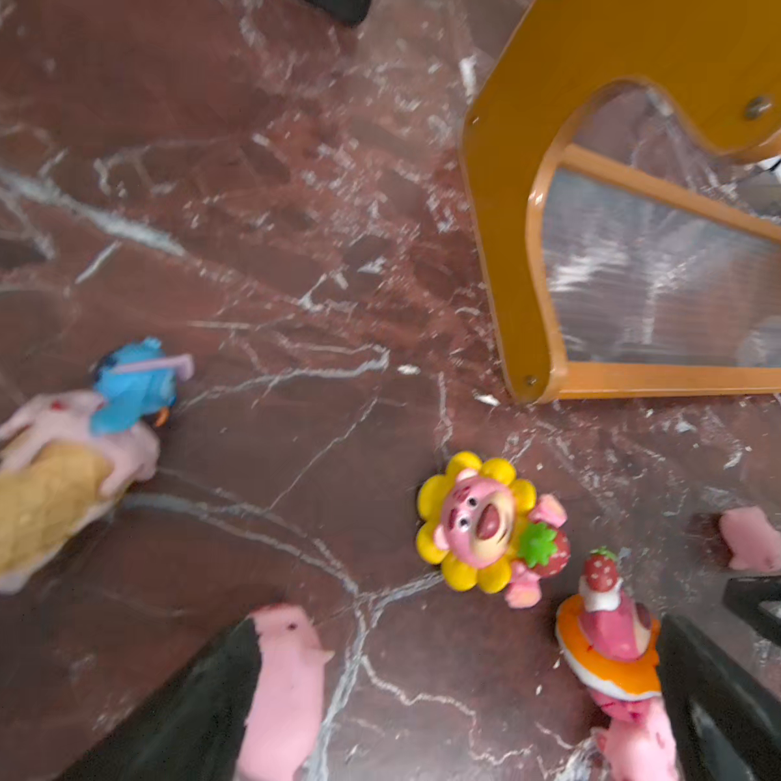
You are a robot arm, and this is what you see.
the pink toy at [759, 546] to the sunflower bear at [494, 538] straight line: 0.225 m
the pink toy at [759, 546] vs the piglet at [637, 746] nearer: the piglet
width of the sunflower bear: 0.066 m
